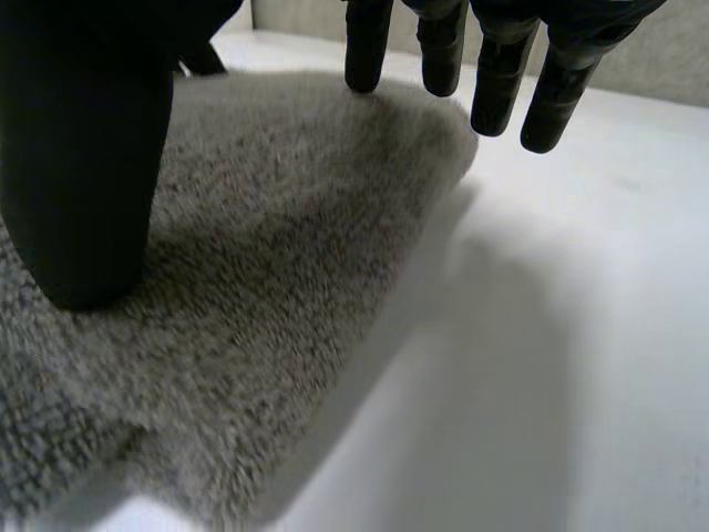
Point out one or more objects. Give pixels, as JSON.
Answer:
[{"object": "towel", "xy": [278, 255]}]

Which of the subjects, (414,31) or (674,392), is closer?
(674,392)

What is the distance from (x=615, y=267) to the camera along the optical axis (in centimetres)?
26.5

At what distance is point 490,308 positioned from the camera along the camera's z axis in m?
0.235

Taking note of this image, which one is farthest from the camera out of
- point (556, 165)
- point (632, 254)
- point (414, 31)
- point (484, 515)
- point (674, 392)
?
point (414, 31)

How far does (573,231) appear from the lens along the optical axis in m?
0.295

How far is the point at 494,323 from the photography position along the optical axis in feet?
0.742

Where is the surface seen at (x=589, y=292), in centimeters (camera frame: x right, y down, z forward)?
(13.6, 1.7, 24.7)

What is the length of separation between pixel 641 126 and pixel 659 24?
15.2 cm

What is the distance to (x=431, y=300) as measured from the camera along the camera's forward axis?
239mm

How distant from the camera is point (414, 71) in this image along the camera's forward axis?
613 millimetres

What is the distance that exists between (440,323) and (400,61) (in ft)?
1.814

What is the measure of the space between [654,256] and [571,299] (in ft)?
0.276

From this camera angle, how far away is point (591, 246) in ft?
0.924

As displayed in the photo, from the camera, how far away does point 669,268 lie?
0.268 metres

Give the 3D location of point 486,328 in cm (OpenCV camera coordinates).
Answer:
(7.0, 3.4, 22.3)

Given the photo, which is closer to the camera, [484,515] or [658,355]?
[484,515]

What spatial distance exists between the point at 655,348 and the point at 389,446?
14.7cm
